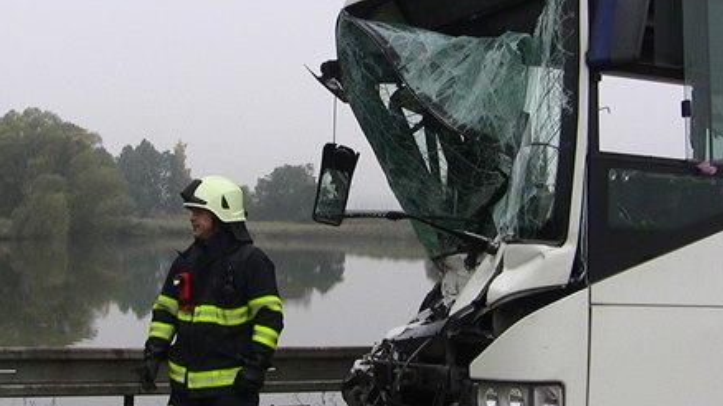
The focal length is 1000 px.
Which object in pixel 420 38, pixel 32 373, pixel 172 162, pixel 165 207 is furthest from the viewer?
pixel 172 162

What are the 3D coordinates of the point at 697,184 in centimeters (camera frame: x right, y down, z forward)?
(146, -8, 446)

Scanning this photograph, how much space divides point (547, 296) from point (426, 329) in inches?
42.5

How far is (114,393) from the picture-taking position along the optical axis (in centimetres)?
677

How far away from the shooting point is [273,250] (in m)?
13.2

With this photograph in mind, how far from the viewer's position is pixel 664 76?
4.46 meters

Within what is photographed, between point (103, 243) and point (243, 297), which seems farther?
point (103, 243)

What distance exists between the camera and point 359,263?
11.2 metres

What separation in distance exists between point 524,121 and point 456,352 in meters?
1.11

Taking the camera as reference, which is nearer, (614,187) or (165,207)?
(614,187)

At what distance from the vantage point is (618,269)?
13.9 ft

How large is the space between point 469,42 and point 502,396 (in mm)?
1712

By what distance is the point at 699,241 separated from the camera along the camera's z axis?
14.5 ft

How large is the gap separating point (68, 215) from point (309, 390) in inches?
1071

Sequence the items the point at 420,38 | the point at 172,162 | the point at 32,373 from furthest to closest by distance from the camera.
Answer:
1. the point at 172,162
2. the point at 32,373
3. the point at 420,38

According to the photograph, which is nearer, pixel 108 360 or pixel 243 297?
pixel 243 297

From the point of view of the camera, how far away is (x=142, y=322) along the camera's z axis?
13846 millimetres

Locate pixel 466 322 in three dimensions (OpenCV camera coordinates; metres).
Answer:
(0.47, 0.54, 4.53)

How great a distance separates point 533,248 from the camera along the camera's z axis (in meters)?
4.19

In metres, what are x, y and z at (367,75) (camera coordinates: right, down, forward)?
(0.03, -0.74, 5.78)

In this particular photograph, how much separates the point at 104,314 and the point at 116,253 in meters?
14.8

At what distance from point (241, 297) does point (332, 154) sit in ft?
4.08

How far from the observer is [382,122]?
5821 mm
